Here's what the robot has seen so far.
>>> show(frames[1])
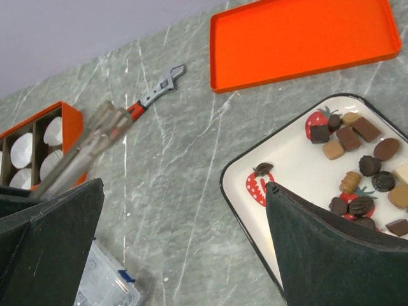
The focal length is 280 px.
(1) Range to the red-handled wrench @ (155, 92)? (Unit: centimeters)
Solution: 60.0 cm
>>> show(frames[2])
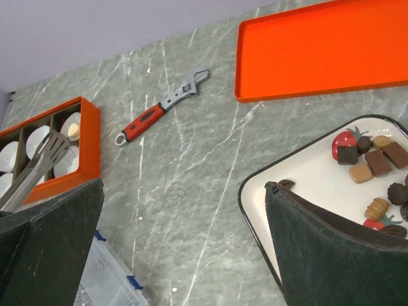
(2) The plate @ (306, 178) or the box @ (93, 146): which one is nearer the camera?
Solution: the plate
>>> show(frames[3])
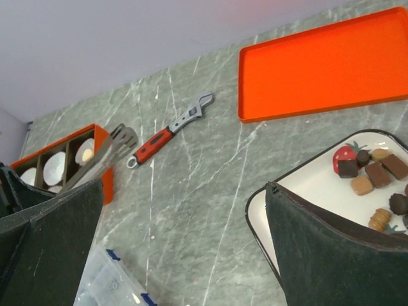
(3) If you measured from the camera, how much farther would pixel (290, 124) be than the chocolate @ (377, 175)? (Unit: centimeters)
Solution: 11.3 cm
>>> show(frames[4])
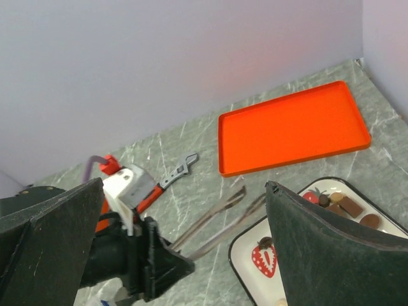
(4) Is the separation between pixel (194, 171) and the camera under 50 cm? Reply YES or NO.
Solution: NO
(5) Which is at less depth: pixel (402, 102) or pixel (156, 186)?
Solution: pixel (402, 102)
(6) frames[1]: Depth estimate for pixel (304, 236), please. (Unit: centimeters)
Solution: 9.7 cm
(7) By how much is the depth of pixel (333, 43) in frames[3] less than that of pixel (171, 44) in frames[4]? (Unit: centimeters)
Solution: 9.0 cm
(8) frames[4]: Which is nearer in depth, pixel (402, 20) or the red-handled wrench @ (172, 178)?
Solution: pixel (402, 20)
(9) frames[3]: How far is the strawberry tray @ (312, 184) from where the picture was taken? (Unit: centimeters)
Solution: 46.4 cm
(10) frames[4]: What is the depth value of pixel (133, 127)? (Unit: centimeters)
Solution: 84.2 cm
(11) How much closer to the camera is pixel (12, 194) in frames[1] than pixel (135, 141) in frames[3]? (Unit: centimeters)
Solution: 9.9 cm
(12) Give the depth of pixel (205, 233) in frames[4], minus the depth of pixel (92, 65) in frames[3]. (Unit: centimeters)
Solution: -14.7 cm
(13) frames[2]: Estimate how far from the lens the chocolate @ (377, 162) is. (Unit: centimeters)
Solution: 40.1 cm
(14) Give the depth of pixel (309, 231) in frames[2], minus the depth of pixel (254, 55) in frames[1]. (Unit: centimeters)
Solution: -45.9 cm
